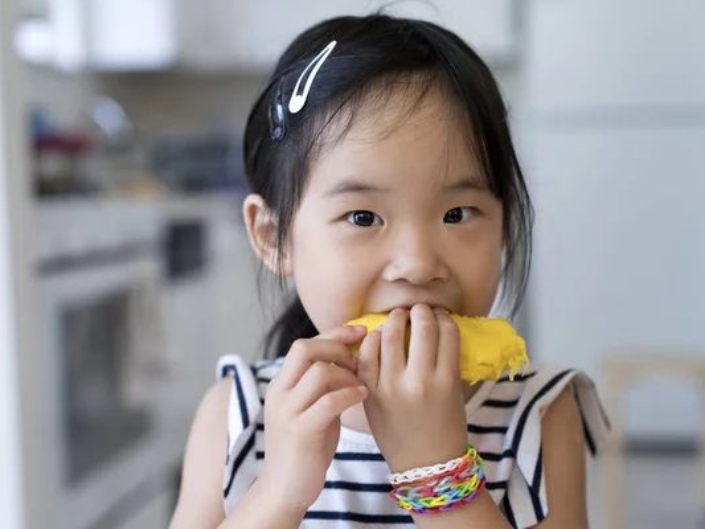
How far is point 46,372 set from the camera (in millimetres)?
1820

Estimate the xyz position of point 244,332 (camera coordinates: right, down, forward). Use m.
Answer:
(-0.38, 0.24, 3.20)

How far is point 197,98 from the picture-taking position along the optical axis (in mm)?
4021

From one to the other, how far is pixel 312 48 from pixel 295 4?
3.02 metres

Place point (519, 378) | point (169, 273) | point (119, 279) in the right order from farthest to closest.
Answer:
point (169, 273)
point (119, 279)
point (519, 378)

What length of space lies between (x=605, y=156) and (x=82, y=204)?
186cm

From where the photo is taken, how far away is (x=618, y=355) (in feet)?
9.46

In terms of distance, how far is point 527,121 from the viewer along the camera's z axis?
3261 millimetres

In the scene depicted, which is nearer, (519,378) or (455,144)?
(455,144)

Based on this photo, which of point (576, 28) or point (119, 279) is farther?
point (576, 28)

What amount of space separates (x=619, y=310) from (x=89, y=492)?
1.93 metres

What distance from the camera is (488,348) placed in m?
0.70

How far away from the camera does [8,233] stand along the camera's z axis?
4.86 feet

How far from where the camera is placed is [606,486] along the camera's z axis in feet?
8.05

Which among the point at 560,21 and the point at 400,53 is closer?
the point at 400,53

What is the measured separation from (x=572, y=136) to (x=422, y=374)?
2643mm

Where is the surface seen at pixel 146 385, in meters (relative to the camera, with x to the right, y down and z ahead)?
(-0.56, 0.33, 2.52)

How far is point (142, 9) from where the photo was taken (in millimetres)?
3591

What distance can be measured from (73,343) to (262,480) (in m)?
1.44

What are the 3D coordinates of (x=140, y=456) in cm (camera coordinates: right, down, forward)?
(-55, 50, 238)

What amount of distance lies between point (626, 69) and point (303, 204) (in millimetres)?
2655

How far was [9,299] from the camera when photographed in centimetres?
149

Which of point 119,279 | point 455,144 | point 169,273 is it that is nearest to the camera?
point 455,144
